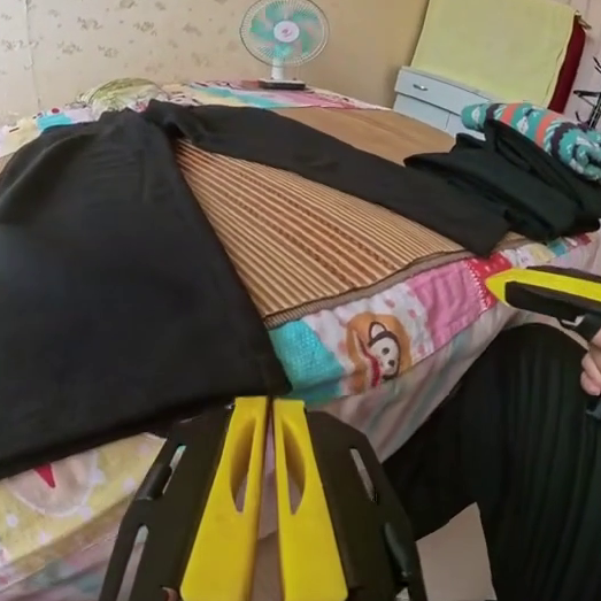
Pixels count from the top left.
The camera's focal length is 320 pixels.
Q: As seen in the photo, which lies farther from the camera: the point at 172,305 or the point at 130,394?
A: The point at 172,305
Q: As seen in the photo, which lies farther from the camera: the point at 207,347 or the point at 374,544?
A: The point at 207,347
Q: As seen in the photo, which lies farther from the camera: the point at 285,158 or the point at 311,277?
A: The point at 285,158
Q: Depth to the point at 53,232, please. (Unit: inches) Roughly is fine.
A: 11in
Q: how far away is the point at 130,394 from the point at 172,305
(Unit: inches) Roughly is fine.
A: 3in
